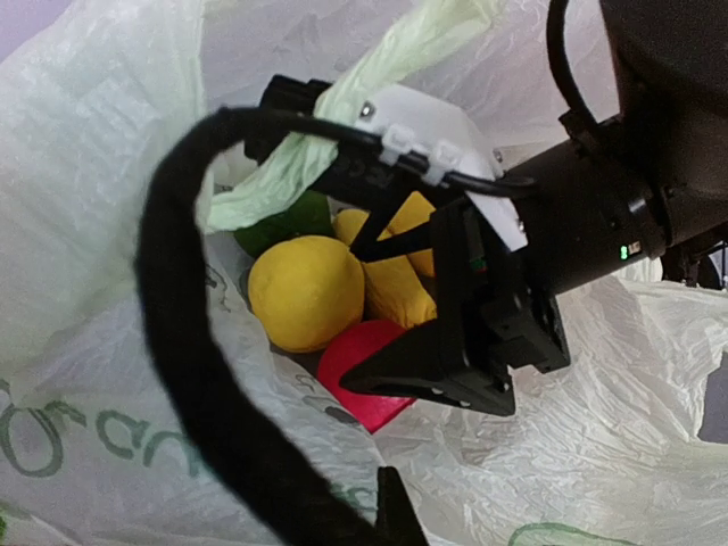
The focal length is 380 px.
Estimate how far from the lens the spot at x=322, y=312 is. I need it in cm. 22.0 cm.
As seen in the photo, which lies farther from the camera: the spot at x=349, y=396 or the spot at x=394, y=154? The spot at x=349, y=396.
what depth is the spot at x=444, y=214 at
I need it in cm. 14.5 cm.
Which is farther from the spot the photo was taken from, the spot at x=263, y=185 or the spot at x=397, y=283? The spot at x=397, y=283.
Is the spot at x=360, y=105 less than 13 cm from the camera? Yes.
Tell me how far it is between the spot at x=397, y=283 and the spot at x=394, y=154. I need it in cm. 16.2 cm.
